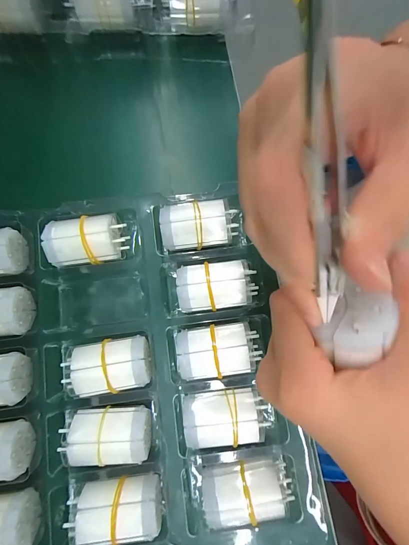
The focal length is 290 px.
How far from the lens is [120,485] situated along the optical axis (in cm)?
21.5

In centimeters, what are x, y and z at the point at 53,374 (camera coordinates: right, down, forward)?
(-13.0, 8.8, 25.0)

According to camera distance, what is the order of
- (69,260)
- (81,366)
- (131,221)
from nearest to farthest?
(81,366), (69,260), (131,221)

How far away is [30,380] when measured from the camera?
0.799 feet

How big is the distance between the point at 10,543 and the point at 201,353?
18.1cm

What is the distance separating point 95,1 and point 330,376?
0.371 meters

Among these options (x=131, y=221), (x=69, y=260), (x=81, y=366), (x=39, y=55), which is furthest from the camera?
(x=39, y=55)

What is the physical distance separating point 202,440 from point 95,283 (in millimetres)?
159

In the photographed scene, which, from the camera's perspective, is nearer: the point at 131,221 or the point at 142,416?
the point at 142,416

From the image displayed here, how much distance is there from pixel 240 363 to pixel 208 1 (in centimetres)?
33.5

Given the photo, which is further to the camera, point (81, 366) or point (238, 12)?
point (238, 12)

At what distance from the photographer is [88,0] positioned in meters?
0.274

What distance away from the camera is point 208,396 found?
0.740 ft

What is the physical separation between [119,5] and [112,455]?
0.393m

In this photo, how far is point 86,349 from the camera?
22.6 cm

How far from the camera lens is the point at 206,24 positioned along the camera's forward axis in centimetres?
28.6

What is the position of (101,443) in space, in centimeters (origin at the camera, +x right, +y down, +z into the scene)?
(-7.4, 12.3, 20.9)

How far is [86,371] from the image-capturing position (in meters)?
0.218

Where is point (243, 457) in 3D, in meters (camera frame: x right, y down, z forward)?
(0.029, 0.140, 0.220)

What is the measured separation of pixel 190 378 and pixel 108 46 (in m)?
0.338

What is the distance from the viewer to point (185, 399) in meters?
0.225

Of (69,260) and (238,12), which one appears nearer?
(69,260)

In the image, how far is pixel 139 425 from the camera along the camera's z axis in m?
0.217
